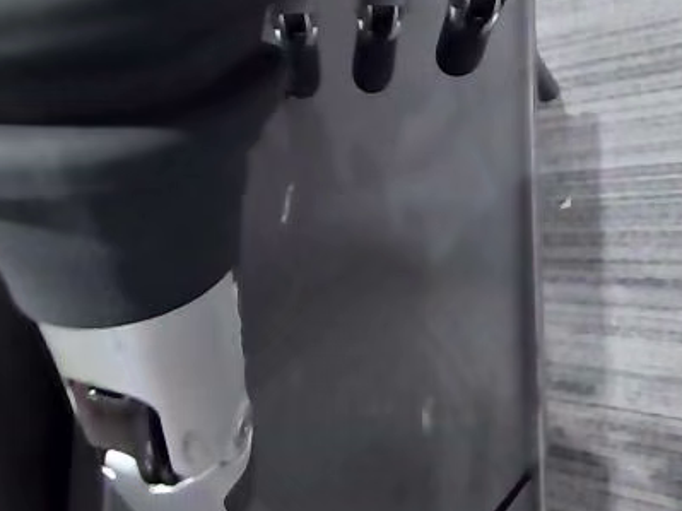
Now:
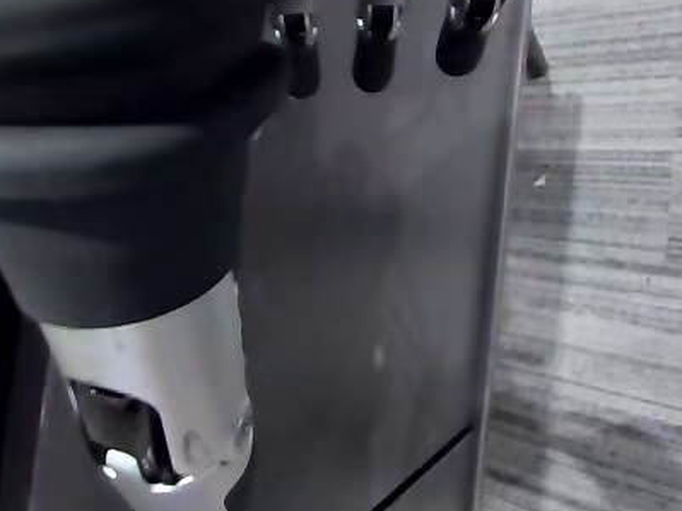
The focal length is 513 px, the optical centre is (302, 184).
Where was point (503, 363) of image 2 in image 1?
[553, 395]
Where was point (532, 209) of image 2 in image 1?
[562, 233]
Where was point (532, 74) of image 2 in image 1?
[544, 97]
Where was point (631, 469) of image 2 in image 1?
out of view
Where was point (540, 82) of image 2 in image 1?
[554, 105]
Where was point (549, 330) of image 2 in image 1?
[596, 357]
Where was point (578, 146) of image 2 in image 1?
[601, 164]
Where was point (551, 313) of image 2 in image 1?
[596, 339]
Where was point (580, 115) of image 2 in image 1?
[598, 133]
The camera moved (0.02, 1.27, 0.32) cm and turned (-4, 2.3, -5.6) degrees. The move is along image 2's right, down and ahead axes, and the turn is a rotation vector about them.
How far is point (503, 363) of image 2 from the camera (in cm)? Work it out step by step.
Same point in image 1: (553, 395)
Lens distortion: small
With the camera's turn undone = (553, 395) rotated by (4, -2.3, 5.6) degrees = (503, 372)
Shift in y = 372 - 363 = 9 px, too small to triangulate
Depth ≈ 61.6 cm
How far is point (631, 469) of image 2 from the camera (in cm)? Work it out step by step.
Same point in image 1: out of view, so can't triangulate
Depth ≈ 52.7 cm
